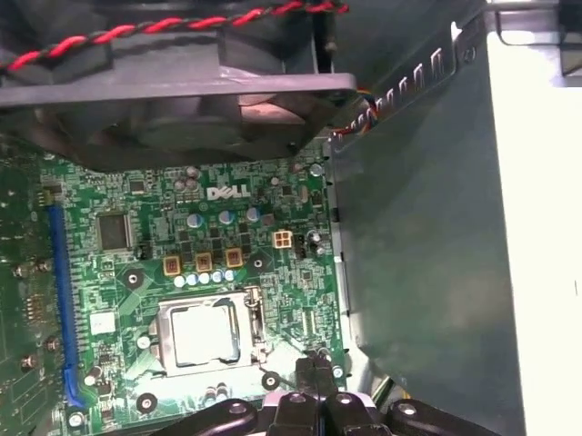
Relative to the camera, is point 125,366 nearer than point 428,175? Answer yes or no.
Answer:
No.
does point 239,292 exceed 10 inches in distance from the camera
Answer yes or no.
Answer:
No.
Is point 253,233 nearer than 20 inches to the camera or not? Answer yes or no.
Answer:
Yes.
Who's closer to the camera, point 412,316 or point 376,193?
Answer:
point 412,316
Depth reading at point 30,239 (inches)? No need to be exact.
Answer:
7
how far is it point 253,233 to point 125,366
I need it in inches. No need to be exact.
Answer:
4
